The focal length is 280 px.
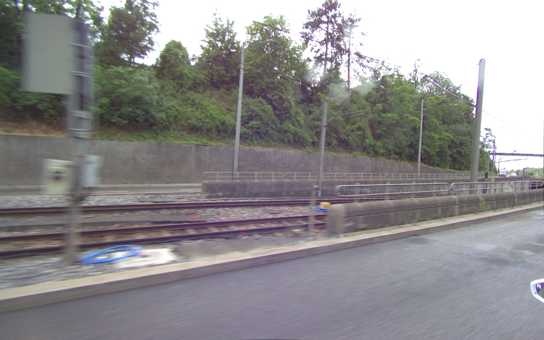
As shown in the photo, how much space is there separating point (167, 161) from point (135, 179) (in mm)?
2500

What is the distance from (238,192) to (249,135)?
12588 millimetres

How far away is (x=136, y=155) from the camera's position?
786 inches

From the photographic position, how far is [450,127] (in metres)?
60.2

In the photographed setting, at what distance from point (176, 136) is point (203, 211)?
14539 mm

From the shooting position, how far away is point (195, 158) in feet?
72.5

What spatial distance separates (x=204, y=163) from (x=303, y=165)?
10289 mm

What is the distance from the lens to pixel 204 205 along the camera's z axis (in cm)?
1039

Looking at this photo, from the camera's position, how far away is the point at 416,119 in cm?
4008

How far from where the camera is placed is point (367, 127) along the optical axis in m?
40.8

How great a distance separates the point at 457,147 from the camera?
187 ft

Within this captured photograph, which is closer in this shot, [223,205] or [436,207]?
[436,207]

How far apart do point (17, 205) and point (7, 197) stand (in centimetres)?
138

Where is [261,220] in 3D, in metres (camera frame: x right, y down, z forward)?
(-0.41, 1.51, 9.15)

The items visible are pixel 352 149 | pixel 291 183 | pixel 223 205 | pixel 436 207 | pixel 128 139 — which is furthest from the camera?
pixel 352 149

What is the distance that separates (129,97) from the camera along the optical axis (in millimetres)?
20957

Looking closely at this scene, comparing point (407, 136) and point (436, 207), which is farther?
point (407, 136)

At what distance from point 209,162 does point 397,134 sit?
30.7 metres

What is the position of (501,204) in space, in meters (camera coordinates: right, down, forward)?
(9.00, 1.25, 11.04)

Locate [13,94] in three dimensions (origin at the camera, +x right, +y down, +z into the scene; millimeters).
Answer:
(-16841, -4835, 18001)

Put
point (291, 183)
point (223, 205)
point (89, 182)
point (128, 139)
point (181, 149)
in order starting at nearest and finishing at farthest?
1. point (89, 182)
2. point (223, 205)
3. point (291, 183)
4. point (128, 139)
5. point (181, 149)

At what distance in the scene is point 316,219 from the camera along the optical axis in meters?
8.75

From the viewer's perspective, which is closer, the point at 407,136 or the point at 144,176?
the point at 144,176
